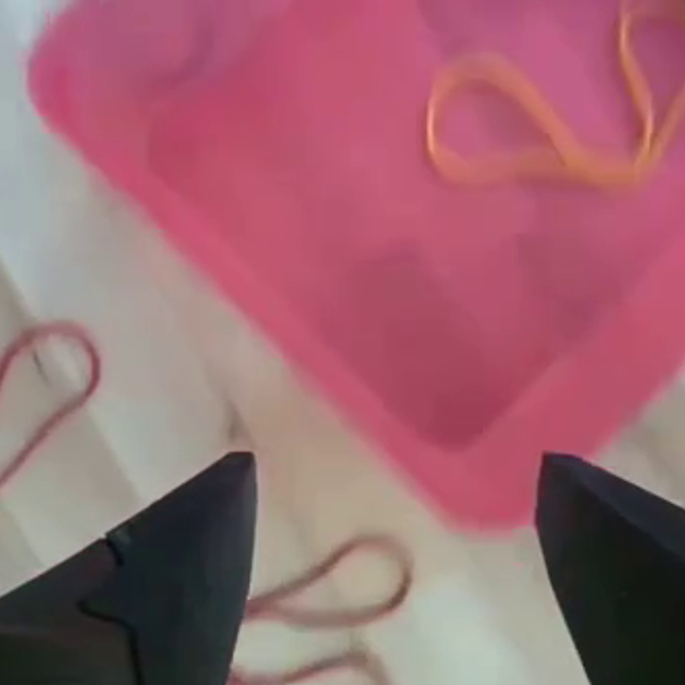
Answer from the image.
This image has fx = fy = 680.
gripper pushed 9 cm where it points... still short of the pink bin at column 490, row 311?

Yes

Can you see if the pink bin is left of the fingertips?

No

